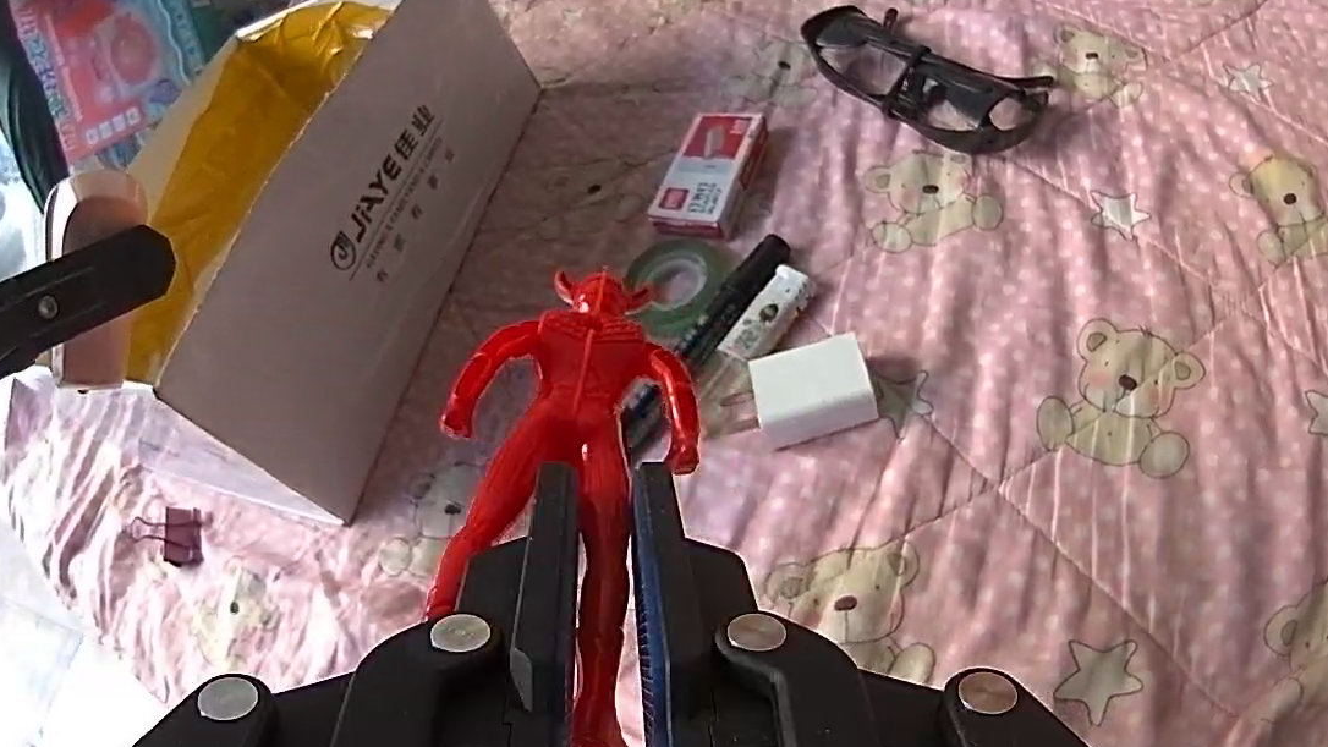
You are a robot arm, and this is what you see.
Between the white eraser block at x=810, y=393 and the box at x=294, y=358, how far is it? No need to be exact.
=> Roughly 0.21 meters in a straight line.
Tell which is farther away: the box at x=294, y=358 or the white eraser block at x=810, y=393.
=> I think the box.
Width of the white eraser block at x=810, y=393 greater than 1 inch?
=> Yes.
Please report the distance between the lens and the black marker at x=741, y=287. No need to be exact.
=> Roughly 0.31 meters.
